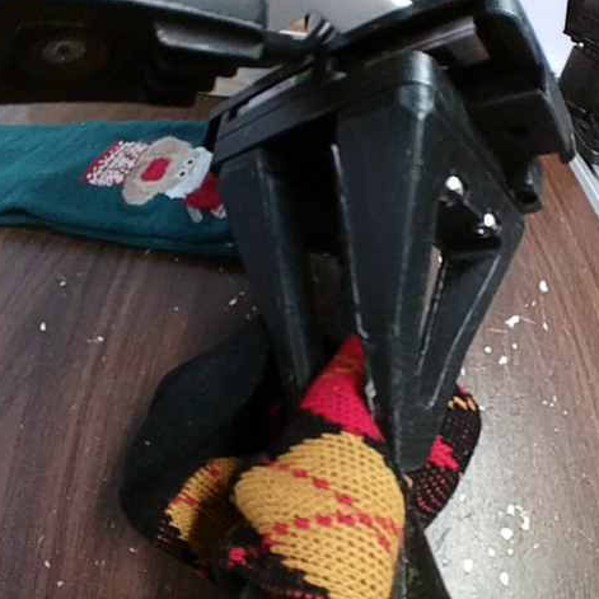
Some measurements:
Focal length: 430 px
**Question:** Were the teal sock near 40,179 swapped with the black argyle sock near 318,497, would the teal sock near 40,179 move toward the right side of the frame?
**Answer:** Yes.

**Question:** Is it wrong to say the teal sock near 40,179 isn't to the left of the black argyle sock near 318,497?
**Answer:** Yes.

**Question:** Calling sorted(objects, key=lambda o: o.y) on pixel coordinates with y pointing down, which is first, the black argyle sock near 318,497 or the teal sock near 40,179?
**Answer:** The teal sock.

